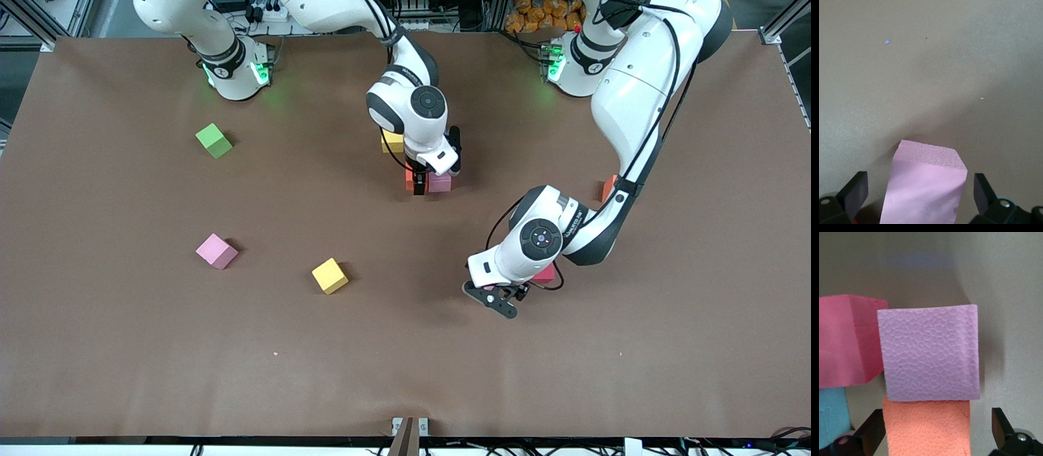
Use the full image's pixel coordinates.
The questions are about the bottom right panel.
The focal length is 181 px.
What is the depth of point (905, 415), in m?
0.116
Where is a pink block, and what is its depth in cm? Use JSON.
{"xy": [837, 341], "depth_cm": 11.2}
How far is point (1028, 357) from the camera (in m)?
0.169
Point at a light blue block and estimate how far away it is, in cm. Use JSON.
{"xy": [821, 414], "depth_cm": 15.2}
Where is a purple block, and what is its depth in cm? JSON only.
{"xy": [928, 352], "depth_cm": 10.7}
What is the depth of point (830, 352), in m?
0.113
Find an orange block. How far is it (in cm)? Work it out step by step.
Position in the image: (927, 427)
Edges: (885, 426), (969, 426)
Span in the image = 969 - 885 = 84 px
Actual span ≈ 5.5 cm
Distance = focal length · actual span / span in the image = 181 · 5.5 / 84 = 11.9 cm
